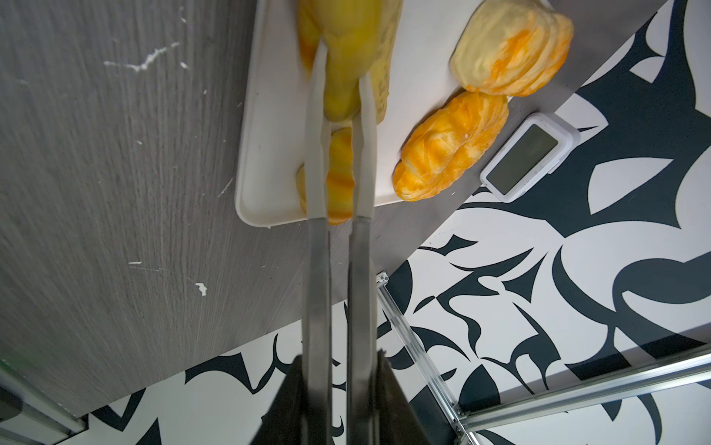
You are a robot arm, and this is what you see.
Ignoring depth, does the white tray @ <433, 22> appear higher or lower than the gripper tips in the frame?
higher
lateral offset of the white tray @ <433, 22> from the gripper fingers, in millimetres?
right: 70 millimetres
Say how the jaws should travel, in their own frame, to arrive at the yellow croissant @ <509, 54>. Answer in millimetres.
right: 127 millimetres, up: 110 millimetres and forward: 151 millimetres
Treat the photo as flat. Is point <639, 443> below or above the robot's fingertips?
below
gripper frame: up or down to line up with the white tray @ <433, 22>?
up
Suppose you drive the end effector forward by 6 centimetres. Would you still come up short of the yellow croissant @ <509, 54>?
yes
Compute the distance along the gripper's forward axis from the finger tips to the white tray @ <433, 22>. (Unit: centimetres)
roughly 15.8 centimetres
